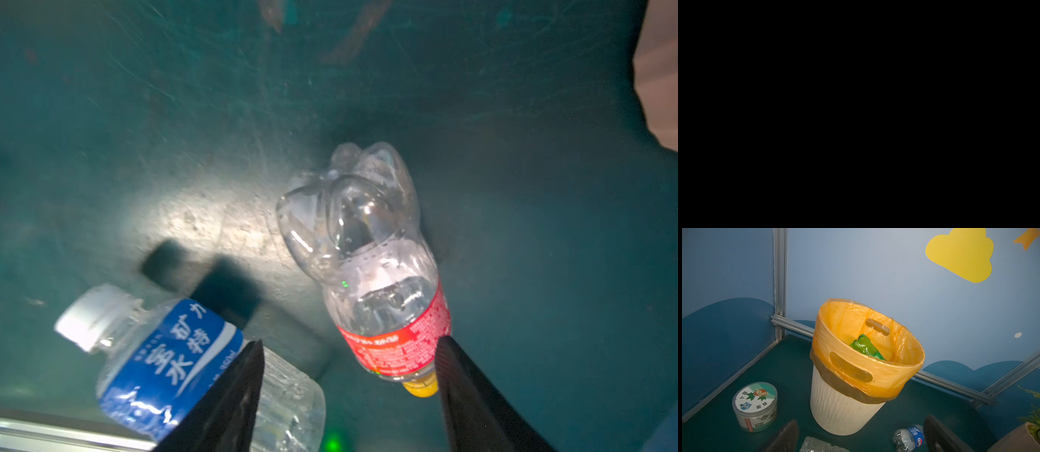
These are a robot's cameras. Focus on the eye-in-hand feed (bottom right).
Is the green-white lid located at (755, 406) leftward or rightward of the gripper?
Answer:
Going by the photo, left.
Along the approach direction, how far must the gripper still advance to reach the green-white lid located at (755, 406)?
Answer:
Looks like 128 mm.
